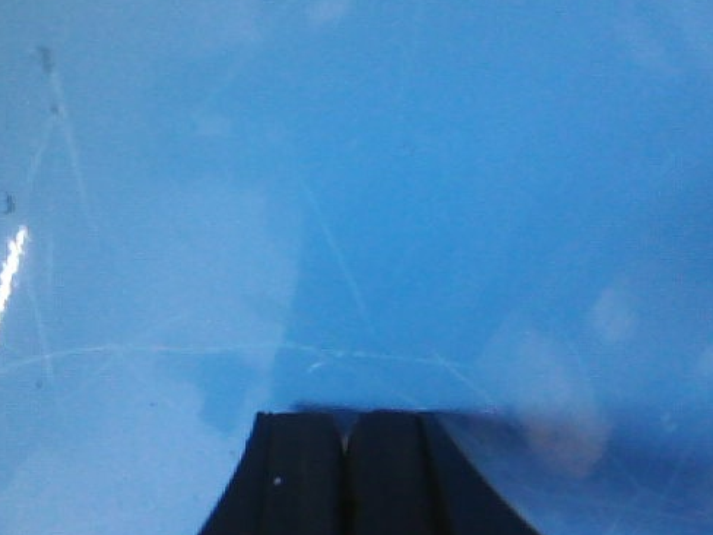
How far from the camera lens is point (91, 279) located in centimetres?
11.3

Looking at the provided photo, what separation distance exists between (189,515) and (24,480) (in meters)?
0.031

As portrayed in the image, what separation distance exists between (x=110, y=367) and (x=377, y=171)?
0.183 ft

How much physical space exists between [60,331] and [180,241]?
27mm

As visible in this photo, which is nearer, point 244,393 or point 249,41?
point 249,41

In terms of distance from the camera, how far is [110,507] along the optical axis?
0.430 feet

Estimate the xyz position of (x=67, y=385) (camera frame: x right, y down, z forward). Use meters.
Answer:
(-0.049, 0.020, 0.121)

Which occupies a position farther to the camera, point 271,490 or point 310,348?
point 310,348

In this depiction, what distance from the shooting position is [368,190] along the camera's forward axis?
10.3 centimetres

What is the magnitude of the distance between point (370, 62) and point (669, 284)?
5.2 cm

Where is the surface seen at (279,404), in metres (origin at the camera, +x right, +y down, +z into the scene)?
(-0.012, 0.022, 0.116)

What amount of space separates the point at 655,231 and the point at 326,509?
2.28 inches

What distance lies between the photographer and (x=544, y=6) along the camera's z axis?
0.092 m

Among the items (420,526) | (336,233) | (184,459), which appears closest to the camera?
(420,526)

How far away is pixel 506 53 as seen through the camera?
94 millimetres

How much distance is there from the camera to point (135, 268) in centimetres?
11.1

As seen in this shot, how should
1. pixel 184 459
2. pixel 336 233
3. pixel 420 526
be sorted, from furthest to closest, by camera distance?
1. pixel 184 459
2. pixel 336 233
3. pixel 420 526

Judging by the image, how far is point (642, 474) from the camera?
116 mm

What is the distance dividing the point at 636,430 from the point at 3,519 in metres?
0.113

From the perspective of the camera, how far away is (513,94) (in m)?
0.097

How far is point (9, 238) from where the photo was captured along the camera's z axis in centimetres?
11.1

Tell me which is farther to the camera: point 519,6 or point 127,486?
point 127,486

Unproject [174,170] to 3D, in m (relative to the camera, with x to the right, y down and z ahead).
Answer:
(-0.026, -0.014, 0.104)
